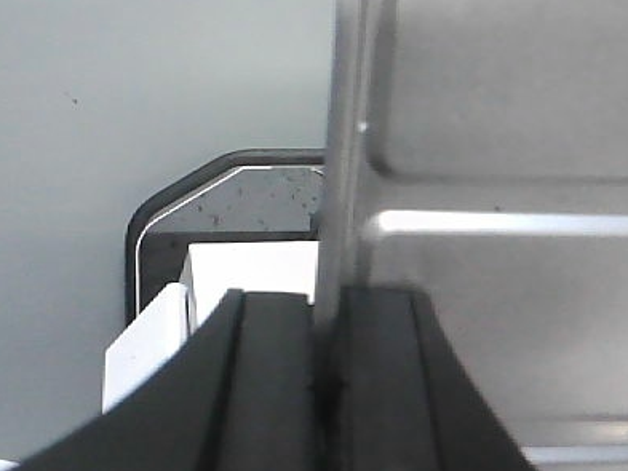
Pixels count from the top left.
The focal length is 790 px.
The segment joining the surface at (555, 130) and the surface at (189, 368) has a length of 74 mm.
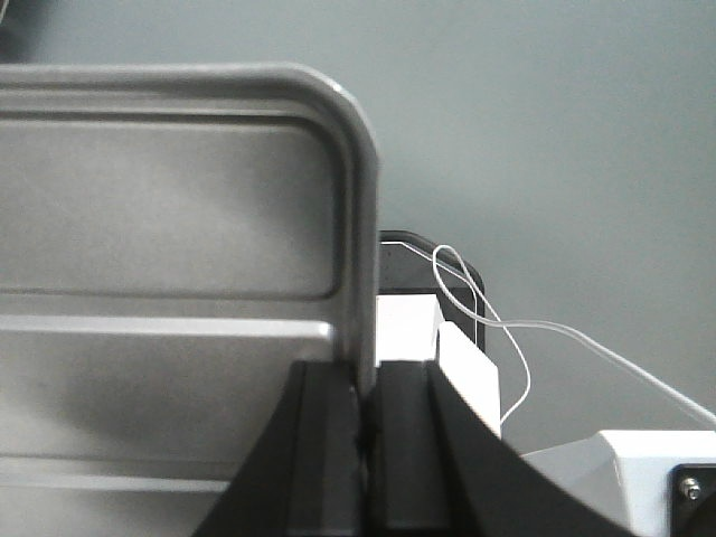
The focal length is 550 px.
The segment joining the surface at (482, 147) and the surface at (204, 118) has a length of 925 mm.
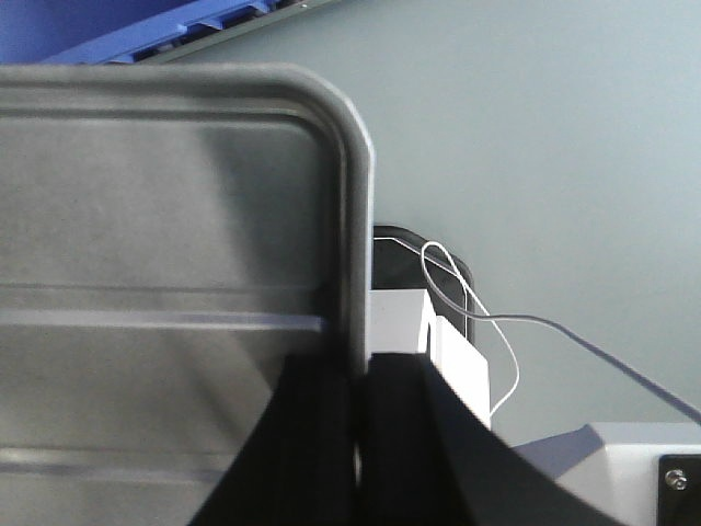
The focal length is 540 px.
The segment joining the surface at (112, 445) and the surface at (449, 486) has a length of 97 mm.
